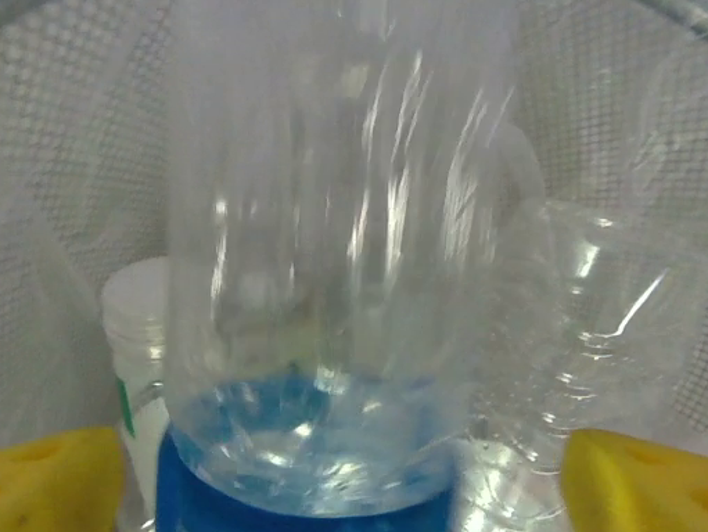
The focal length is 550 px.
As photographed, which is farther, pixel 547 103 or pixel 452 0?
pixel 547 103

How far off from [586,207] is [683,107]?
0.150ft

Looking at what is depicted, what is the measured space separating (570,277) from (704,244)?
43mm

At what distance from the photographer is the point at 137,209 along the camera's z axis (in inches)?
6.06

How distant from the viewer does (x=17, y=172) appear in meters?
0.108

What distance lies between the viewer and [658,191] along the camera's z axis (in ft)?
0.580

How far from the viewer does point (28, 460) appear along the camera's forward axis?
0.076 meters

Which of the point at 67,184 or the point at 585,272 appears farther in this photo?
the point at 585,272

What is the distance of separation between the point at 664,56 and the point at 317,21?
97 mm

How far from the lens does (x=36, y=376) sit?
0.143 m

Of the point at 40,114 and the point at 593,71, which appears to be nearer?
the point at 40,114

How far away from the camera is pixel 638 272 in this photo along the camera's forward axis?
0.624 ft

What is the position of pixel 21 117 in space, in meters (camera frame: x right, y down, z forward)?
(-0.065, -0.029, 0.102)

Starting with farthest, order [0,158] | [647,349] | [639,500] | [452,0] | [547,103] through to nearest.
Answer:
[647,349] > [547,103] > [452,0] > [0,158] > [639,500]

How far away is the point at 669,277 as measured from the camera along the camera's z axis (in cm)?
18.6

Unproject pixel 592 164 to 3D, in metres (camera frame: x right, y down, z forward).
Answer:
(0.079, -0.034, 0.183)

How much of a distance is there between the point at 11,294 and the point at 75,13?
0.213 ft

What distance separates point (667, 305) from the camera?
0.189 m

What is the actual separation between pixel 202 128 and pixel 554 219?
0.420 feet

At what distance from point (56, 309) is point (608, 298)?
0.178 m

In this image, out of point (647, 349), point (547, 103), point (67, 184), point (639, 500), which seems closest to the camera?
point (639, 500)

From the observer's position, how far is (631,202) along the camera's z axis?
18.4 centimetres

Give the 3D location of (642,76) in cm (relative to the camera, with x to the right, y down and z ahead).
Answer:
(8.3, -5.5, 15.8)
